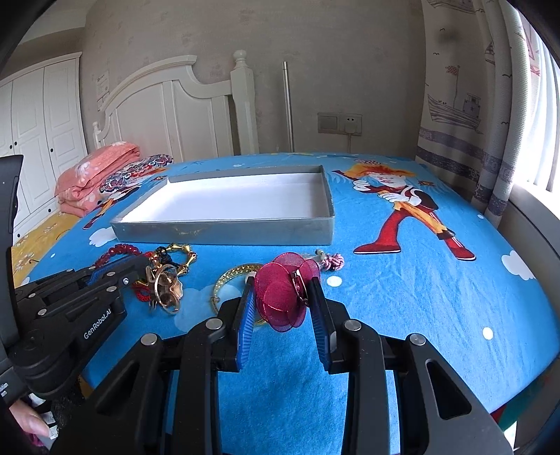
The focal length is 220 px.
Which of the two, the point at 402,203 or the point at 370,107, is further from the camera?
the point at 370,107

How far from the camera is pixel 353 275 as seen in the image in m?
0.179

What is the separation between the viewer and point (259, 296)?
111 mm

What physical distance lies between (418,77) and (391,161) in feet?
1.554

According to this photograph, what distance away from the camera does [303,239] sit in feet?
0.702

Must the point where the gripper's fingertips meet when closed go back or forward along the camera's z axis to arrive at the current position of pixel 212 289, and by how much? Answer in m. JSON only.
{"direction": "forward", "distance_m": 0.047}

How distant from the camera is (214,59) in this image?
2.427 feet

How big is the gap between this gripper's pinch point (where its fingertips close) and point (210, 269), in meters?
0.098

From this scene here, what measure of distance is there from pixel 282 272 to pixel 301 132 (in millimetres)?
843

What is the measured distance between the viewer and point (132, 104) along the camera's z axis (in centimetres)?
93.8

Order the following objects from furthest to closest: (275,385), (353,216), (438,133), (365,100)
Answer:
(365,100) → (438,133) → (353,216) → (275,385)

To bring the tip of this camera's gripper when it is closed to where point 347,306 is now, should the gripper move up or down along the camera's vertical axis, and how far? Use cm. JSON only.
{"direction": "down", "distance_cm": 2.1}

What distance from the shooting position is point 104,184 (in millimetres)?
673

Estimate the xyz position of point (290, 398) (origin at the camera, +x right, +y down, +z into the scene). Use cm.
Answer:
(0.5, 9.6, 9.7)

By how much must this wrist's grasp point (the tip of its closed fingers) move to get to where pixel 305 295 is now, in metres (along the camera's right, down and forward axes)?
(0.011, -0.003, -0.020)

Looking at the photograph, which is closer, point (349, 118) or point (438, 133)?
point (438, 133)

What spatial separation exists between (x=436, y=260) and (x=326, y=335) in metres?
0.182

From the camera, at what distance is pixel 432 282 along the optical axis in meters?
0.156

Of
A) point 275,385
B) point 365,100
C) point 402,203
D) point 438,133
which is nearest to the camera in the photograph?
point 275,385

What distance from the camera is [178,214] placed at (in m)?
0.299

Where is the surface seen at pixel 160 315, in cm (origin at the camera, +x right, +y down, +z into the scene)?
(-10.2, 7.0, 15.2)

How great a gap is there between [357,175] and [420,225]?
18.6cm

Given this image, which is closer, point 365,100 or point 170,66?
point 365,100

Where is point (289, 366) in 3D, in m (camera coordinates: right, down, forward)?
(0.005, 0.084, 0.116)

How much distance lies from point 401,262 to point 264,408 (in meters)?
0.171

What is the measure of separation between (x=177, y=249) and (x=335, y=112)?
78.8 cm

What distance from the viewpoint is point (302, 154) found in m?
0.541
